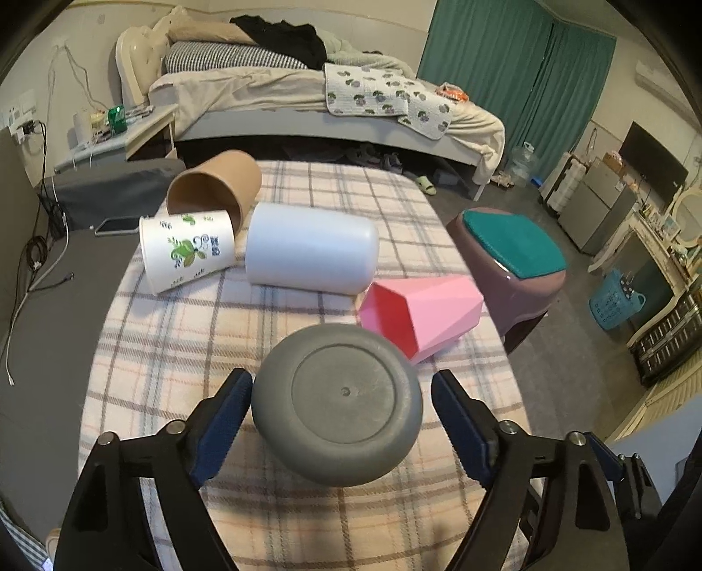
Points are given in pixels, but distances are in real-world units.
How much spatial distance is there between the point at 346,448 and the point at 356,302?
173mm

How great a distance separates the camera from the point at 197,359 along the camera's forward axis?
0.186 metres

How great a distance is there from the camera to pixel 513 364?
2.786 ft

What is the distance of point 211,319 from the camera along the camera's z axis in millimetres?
210

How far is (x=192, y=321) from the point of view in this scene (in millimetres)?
205

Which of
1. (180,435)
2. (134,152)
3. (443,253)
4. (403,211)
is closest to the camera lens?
(180,435)

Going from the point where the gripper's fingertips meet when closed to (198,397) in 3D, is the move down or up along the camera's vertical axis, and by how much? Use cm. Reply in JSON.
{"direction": "down", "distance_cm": 3.6}

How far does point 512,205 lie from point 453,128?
999 mm

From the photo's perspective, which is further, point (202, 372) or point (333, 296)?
point (333, 296)

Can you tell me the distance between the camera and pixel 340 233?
20.3cm

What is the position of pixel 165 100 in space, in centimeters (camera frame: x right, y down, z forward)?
(-83.6, -95.3, 80.8)

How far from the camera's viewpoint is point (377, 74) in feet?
3.331

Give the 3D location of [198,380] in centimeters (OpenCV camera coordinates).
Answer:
(-10.7, 6.0, 17.7)

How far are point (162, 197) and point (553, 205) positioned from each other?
2.885 m

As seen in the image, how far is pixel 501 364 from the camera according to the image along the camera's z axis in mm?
229

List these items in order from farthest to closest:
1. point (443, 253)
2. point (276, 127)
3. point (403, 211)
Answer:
point (276, 127) > point (403, 211) > point (443, 253)

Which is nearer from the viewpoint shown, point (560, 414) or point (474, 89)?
point (560, 414)

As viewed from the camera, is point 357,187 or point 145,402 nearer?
point 145,402

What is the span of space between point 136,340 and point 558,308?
1.659 meters

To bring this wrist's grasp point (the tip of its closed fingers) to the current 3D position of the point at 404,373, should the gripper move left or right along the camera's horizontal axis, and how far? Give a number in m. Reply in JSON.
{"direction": "right", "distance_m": 0.025}

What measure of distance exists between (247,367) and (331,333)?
0.115 meters

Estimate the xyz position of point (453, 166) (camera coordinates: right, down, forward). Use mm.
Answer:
(837, -1000, 1704)

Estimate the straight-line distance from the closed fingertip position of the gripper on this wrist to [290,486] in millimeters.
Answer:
94

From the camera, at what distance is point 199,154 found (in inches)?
47.39

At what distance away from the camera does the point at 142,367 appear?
0.557 feet

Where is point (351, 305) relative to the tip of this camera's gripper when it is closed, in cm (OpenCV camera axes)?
(1.0, -3.1, 11.4)

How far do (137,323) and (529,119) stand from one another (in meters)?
4.019
